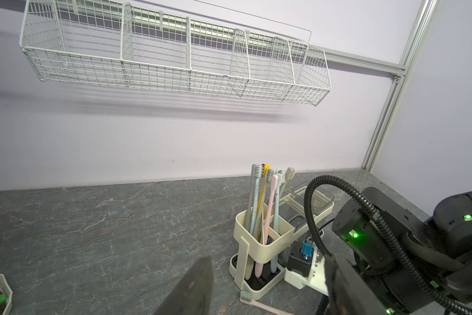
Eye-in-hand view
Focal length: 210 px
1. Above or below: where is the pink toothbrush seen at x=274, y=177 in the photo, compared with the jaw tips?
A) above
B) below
A
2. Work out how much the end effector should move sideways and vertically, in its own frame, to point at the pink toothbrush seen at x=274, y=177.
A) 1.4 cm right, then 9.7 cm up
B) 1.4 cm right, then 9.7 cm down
B
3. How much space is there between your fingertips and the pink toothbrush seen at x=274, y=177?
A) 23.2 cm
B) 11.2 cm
A
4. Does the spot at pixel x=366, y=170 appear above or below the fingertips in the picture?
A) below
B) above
B
